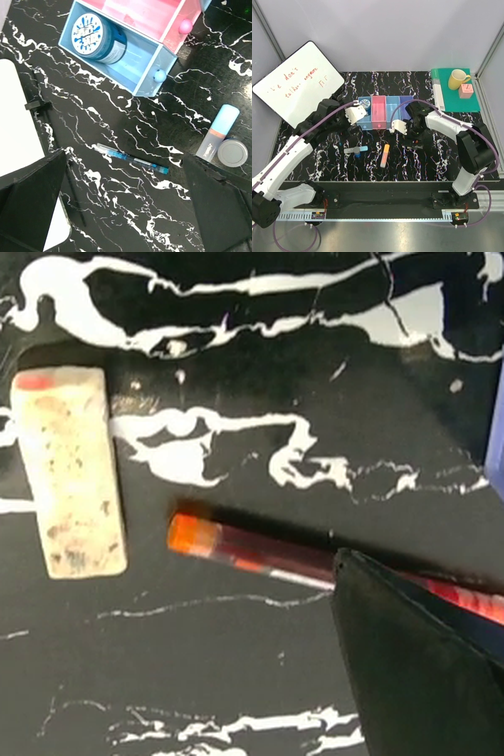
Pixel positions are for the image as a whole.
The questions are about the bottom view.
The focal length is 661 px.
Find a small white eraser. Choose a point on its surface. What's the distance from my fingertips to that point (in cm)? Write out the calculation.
Where the fingertips would meet: pixel (148, 565), depth ~ 14.9 cm
Small white eraser: pixel (69, 471), depth ~ 15.3 cm
Ahead = object depth - fingertip depth = 15.3 - 14.9 = 0.4 cm
Right of the fingertips ~ -1.8 cm
Down from the fingertips ~ -2.1 cm
Straight-line distance = sqrt(ahead**2 + right**2 + down**2) = sqrt(0.4**2 + (-1.8)**2 + (-2.1)**2) = 2.8 cm
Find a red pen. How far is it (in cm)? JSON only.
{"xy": [274, 553], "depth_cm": 17.7}
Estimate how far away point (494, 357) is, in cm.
15.3
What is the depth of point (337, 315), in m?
0.145
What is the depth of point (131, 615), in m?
0.197
